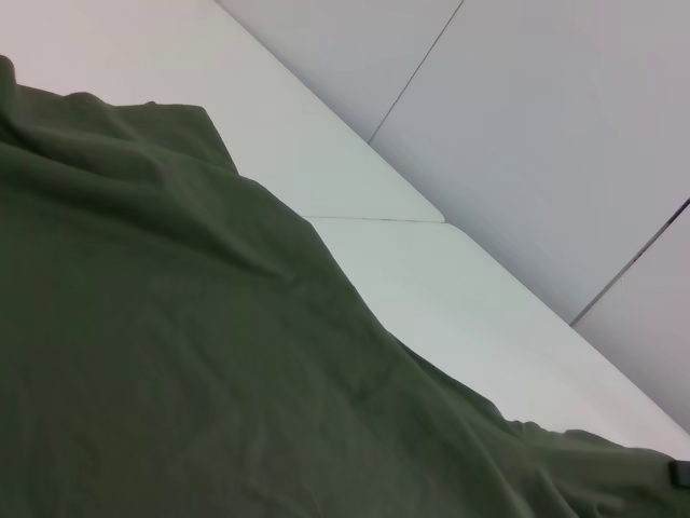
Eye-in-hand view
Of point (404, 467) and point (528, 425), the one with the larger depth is point (528, 425).
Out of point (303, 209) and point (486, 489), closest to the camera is point (486, 489).
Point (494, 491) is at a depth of 401 millimetres.
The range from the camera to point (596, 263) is 839 millimetres.
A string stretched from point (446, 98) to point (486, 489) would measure 652 millimetres.
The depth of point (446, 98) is 933 millimetres.
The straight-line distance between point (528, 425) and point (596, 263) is 413 millimetres.
